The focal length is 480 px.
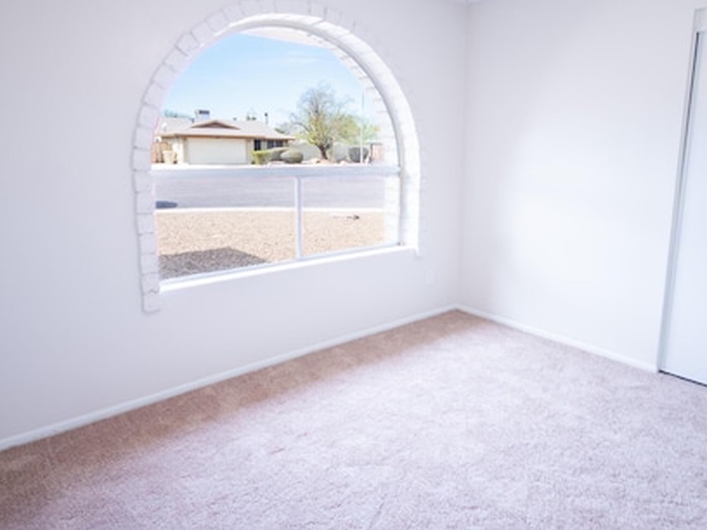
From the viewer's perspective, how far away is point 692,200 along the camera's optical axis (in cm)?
254

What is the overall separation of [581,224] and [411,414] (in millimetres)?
1688

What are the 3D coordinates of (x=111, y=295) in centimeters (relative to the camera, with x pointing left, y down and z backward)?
(115, 13, -246)

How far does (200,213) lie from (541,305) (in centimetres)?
239

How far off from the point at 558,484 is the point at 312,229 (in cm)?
213

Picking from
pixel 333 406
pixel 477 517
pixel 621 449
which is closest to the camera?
pixel 477 517

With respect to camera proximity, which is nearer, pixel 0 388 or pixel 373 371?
pixel 0 388

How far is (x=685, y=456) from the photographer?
2.08 meters

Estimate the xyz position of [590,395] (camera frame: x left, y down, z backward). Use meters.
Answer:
(-1.32, 0.72, -2.60)

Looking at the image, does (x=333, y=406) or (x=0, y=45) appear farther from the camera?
(x=333, y=406)

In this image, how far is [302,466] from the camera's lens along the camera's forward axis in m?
2.15

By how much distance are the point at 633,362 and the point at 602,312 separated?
1.15 ft

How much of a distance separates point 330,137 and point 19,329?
203 cm

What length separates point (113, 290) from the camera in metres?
2.45

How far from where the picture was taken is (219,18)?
245 cm

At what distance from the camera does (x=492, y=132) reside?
3.48 meters

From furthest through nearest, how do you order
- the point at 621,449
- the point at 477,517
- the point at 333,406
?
the point at 333,406 → the point at 621,449 → the point at 477,517

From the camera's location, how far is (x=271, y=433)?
238cm

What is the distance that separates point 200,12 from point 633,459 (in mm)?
2952

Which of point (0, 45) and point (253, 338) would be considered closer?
point (0, 45)

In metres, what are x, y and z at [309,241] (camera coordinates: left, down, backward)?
(0.29, -0.17, -3.35)

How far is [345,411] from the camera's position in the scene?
100 inches

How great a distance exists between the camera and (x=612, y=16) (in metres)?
2.65
